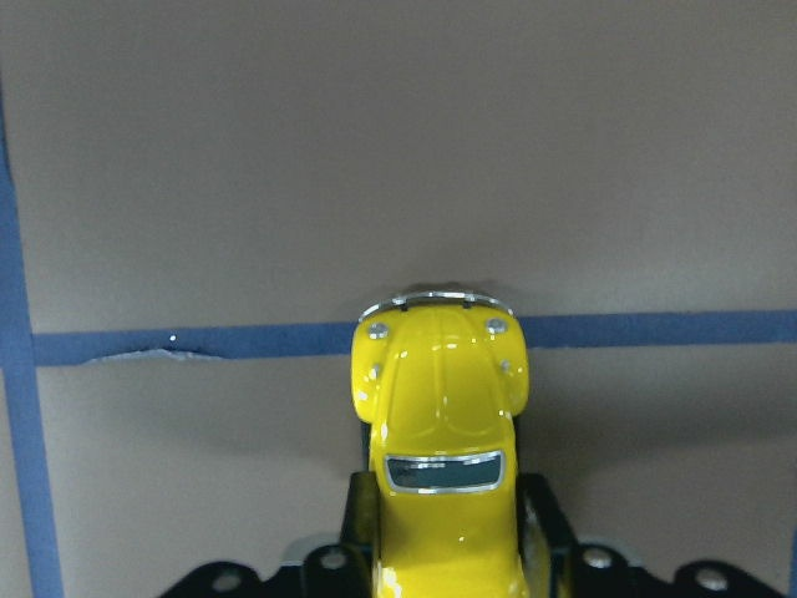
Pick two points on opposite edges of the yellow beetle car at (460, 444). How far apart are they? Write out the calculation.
Real size: about 3.7 cm
Edges: (369, 444), (514, 444)
Size in pixels = 514 - 369 = 145 px
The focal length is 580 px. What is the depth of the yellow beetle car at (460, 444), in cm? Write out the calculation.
Depth = focal length * real size / size in pixels = 580 * 3.7 / 145 = 14.8 cm
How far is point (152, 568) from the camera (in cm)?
18.3
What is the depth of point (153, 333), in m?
0.17
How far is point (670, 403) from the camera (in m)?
0.18
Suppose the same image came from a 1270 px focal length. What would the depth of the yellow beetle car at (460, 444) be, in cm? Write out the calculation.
Depth = focal length * real size / size in pixels = 1270 * 3.7 / 145 = 32.4 cm
